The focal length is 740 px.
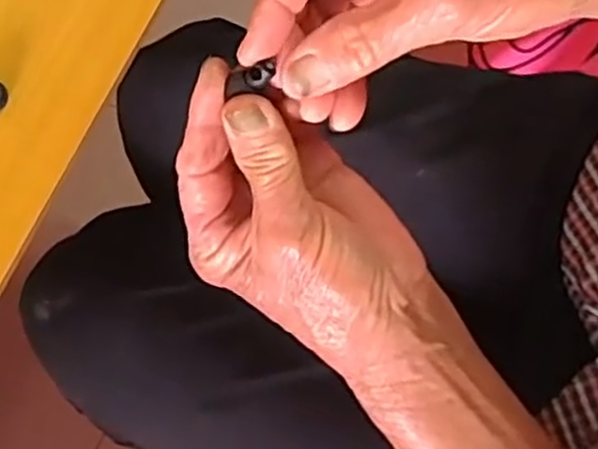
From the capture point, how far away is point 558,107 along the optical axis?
459 mm

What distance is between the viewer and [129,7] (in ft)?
1.20

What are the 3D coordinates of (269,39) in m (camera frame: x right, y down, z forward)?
(-0.011, -0.068, 0.274)

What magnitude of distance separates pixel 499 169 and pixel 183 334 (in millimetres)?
203

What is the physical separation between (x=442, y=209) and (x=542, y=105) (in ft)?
0.26

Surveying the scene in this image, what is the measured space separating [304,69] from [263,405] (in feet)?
0.66

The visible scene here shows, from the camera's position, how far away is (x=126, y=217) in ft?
1.48

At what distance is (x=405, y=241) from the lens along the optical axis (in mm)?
331

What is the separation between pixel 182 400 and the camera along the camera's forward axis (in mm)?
398

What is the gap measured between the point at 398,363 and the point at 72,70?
19.9 centimetres

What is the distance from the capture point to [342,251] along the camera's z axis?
0.29 m

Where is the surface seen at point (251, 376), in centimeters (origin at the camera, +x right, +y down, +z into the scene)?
(-2.8, 7.9, 40.5)

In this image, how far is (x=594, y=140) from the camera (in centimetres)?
45.6

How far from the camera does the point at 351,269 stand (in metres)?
0.29

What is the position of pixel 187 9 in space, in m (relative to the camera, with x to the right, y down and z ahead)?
(-0.139, -0.268, 0.902)

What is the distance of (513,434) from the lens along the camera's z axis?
0.34 meters
